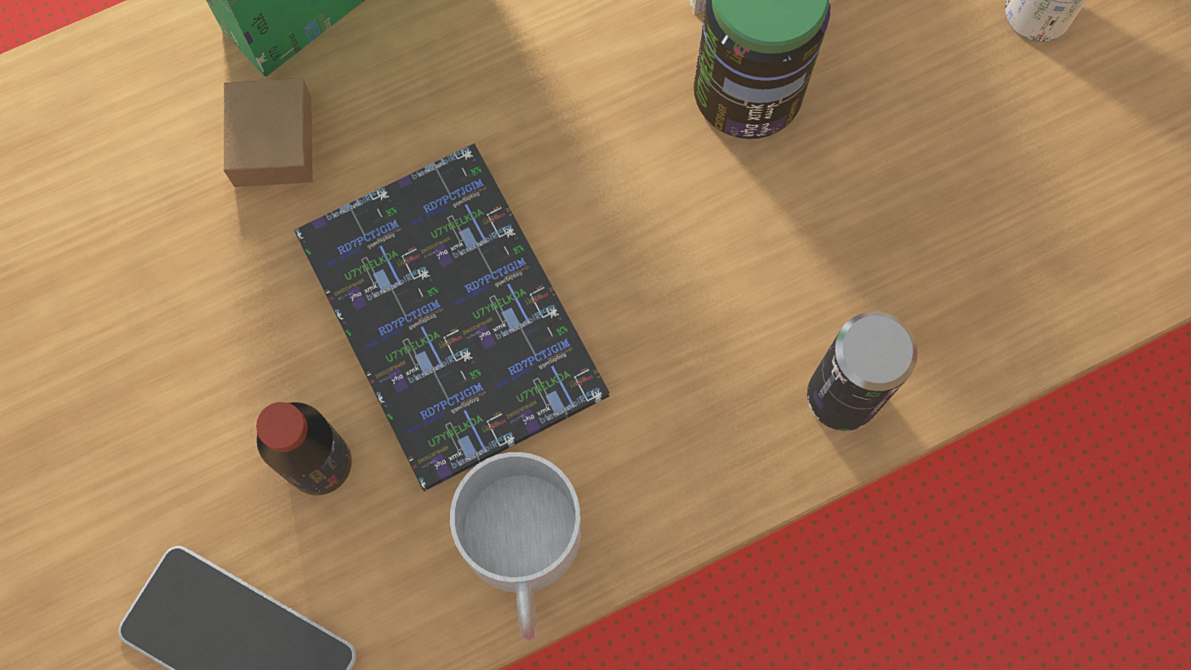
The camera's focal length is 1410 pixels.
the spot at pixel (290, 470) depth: 92.2cm
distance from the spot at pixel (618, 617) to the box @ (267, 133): 76.5cm
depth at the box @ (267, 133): 105.1cm
